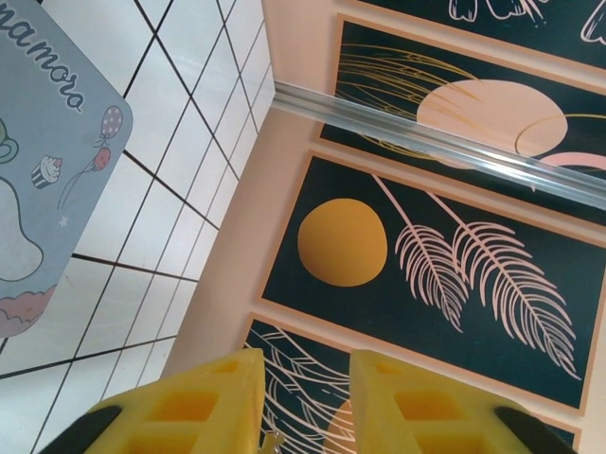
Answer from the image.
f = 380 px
Give me the direct distance from pixel (228, 427) to pixel (262, 142). Report lengths in inches. Leave out the unit.
29
How far apart are pixel (249, 121) and pixel (59, 369) in real space, point to point? Report lengths in inches. Leave out the unit.
18
Estimate the distance between the camera and pixel (495, 132). Report lengths in inches. Leave out the unit.
27
I'm trying to figure out if pixel (75, 254) or pixel (228, 427) is closer to the camera. Which?
pixel (228, 427)
